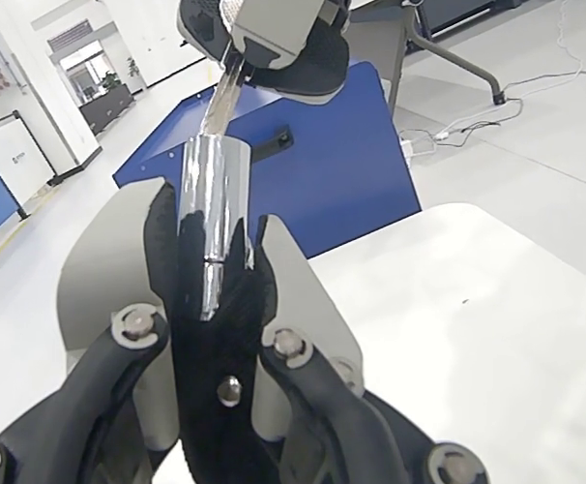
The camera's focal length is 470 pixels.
<question>Depth estimate for the lock at pixel (x=213, y=173), please.
(a) 6.6 centimetres
(b) 12.7 centimetres</question>
<answer>b</answer>
<question>Give the range difference of the spot at (x=80, y=162) relative to the spot at (x=238, y=352).
(a) 1201.1 centimetres
(b) 592.5 centimetres</question>
<answer>b</answer>
<question>How far away from the viewer does the spot at (x=60, y=51) sit?
(a) 1275.2 centimetres
(b) 190.8 centimetres
(c) 359.4 centimetres
(d) 677.0 centimetres</question>
<answer>d</answer>
<question>Not the pixel distance, the real one: how far is the spot at (x=271, y=325) from the lock at pixel (x=213, y=173)?
(a) 9.0 centimetres
(b) 4.9 centimetres</question>
<answer>b</answer>
<question>At what distance from the camera does the spot at (x=512, y=72) appear?
(a) 1234.1 centimetres
(b) 758.7 centimetres
(c) 466.4 centimetres
(d) 286.7 centimetres</question>
<answer>d</answer>
<question>What's the camera depth reading for the spot at (x=441, y=371)?
(a) 42.5 centimetres
(b) 22.3 centimetres</question>
<answer>a</answer>
<question>Which is more close to camera, the spot at (x=271, y=325) or the spot at (x=64, y=459)?
(a) the spot at (x=64, y=459)
(b) the spot at (x=271, y=325)</question>
<answer>a</answer>
